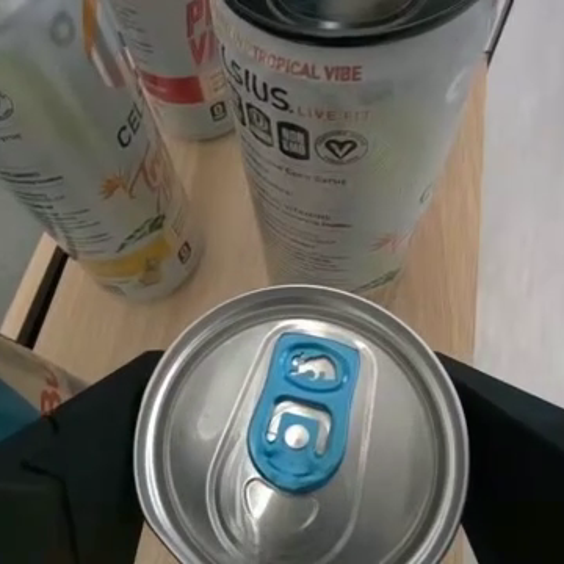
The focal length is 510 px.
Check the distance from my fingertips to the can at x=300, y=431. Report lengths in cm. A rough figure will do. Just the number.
3
